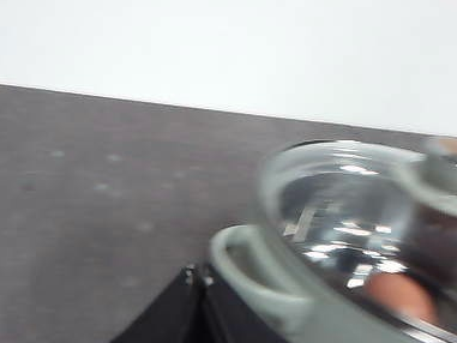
The TCP must translate sideways to align with the egg located at column 402, row 298, by fourteen centimetres right.
To point right at the egg located at column 402, row 298, the image-frame shift for the gripper is down.
The fingertips would draw even with the egg located at column 402, row 298 after a forward move of twenty-one centimetres.
